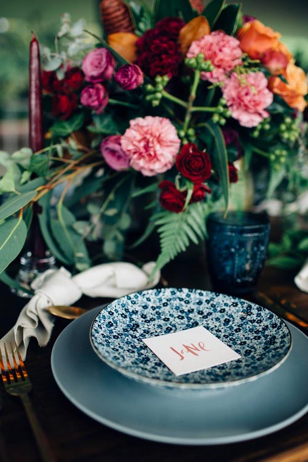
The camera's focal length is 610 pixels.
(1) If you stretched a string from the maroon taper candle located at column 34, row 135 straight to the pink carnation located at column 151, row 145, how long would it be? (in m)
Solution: 0.157 metres or so.
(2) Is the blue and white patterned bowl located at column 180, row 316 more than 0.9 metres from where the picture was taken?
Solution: No
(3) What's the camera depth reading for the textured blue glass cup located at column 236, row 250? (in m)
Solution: 0.713 metres or so.
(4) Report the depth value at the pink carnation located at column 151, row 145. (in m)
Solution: It's 0.686 metres away.
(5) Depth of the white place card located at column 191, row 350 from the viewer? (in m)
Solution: I'd say 0.575 metres.
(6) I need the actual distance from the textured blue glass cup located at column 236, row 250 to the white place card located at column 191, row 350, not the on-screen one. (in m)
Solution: Roughly 0.176 metres in a straight line.
